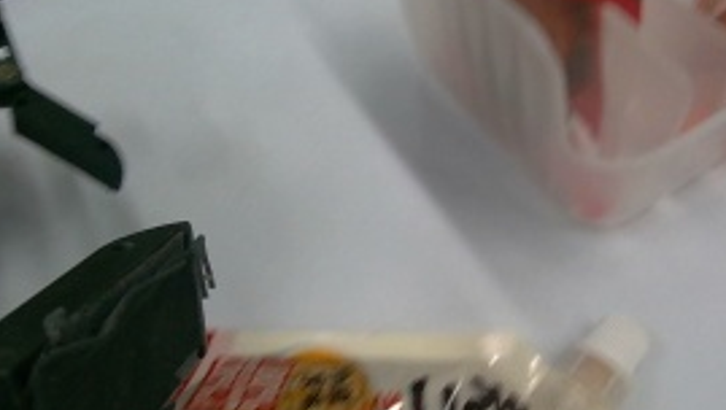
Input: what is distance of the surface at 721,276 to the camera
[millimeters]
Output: 186mm
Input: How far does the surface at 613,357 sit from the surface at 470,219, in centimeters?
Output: 7.7cm
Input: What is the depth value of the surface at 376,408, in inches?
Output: 6.8in
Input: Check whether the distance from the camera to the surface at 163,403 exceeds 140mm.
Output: No
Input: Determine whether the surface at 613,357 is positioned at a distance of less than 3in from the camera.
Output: No
